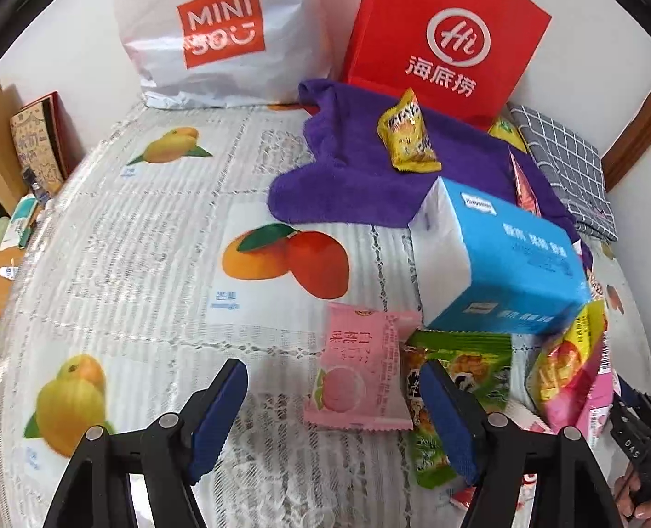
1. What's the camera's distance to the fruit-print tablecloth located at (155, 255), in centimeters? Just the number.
16.2
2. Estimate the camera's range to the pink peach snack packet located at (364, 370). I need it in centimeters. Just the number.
12.8
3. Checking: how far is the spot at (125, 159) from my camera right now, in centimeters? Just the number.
21.2
